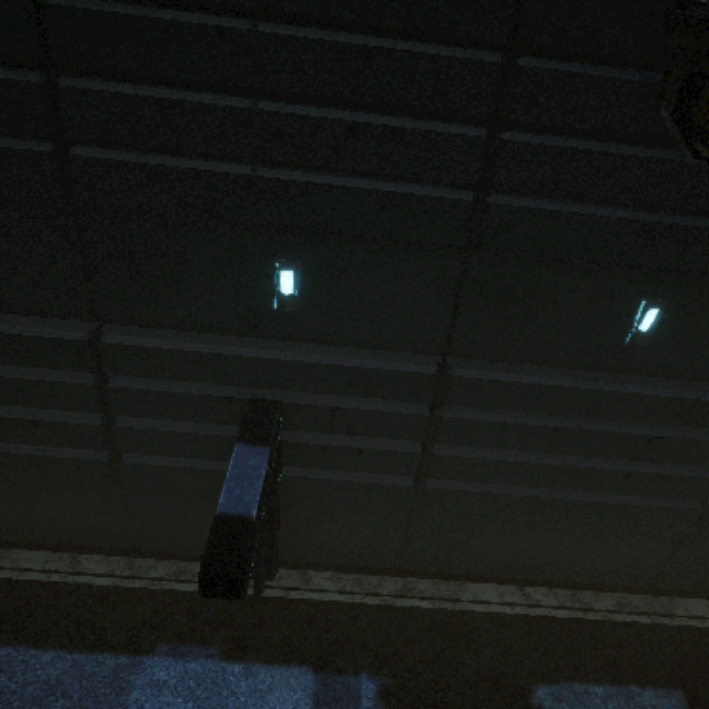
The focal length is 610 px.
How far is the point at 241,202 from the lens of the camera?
8959 mm

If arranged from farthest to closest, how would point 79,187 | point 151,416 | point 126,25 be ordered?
point 151,416 > point 79,187 > point 126,25

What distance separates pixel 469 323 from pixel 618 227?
9.05 feet

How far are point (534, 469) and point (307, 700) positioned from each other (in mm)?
6110

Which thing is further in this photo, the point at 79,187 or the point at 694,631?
the point at 694,631

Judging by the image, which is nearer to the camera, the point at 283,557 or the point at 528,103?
the point at 528,103

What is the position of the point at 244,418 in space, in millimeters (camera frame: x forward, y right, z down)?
(10585, -1844, 1077)

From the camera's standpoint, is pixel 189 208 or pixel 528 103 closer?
pixel 528 103

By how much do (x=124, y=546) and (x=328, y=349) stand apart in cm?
710

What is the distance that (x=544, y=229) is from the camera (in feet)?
29.4

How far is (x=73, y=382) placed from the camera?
11.0m

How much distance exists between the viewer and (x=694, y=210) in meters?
8.70

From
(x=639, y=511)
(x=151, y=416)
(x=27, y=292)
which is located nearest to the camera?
(x=27, y=292)

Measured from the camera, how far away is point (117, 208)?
933 cm

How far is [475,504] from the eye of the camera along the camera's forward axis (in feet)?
40.9

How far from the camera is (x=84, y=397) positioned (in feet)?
36.8

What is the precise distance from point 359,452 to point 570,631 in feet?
20.9

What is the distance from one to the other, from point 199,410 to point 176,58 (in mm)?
5948

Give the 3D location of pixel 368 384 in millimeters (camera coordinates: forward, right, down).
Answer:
(10785, 281, 508)

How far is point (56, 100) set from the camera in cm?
850

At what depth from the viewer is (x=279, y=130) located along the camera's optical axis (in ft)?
27.3

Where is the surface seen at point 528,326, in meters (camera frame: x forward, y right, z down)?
(10.21, 2.99, -0.48)

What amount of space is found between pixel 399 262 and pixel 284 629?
319 inches
